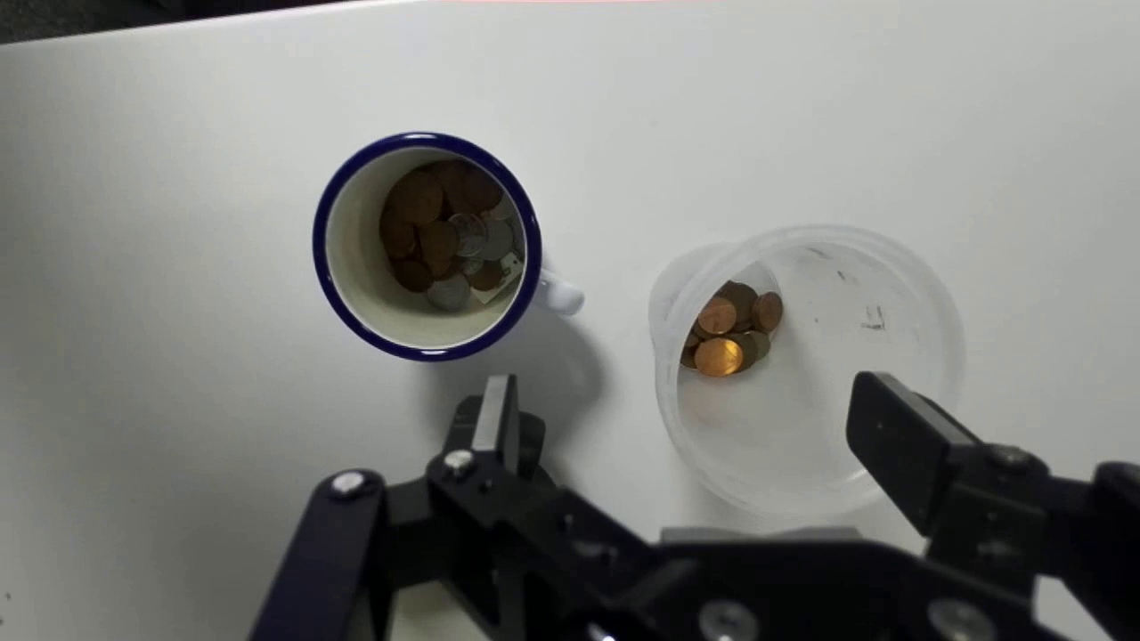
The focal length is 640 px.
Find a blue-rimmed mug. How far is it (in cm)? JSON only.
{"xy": [389, 314], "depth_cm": 29.1}
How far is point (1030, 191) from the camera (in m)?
0.340
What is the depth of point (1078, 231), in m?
0.345
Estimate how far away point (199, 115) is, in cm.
31.6
